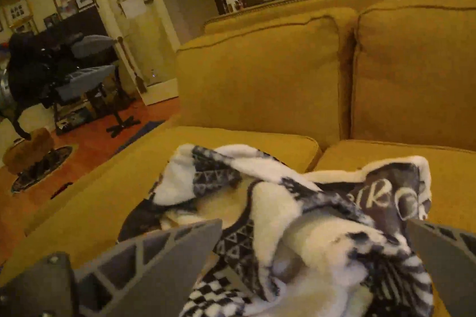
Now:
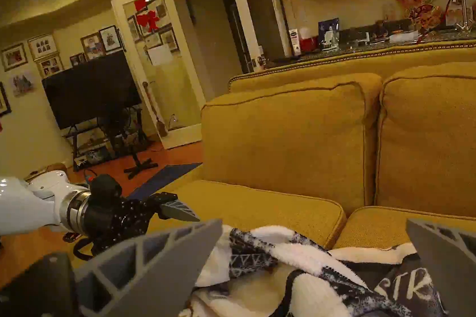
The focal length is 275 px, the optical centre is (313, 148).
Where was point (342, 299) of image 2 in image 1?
[294, 196]
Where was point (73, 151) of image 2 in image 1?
[54, 115]
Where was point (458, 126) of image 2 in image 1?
[431, 57]
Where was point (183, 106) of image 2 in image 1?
[160, 59]
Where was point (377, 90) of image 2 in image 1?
[352, 24]
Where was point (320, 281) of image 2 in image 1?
[276, 185]
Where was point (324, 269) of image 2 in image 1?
[284, 179]
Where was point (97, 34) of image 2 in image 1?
out of view
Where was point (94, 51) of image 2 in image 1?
[67, 10]
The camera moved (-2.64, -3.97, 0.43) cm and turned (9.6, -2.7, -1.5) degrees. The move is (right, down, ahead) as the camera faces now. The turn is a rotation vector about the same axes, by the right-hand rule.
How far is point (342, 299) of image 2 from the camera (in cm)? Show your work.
Same point in image 1: (294, 196)
Lens distortion: too large to triangulate
Depth ≈ 19.2 cm
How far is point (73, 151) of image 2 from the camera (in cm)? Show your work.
Same point in image 1: (54, 115)
Lens distortion: too large to triangulate
Depth ≈ 384.0 cm
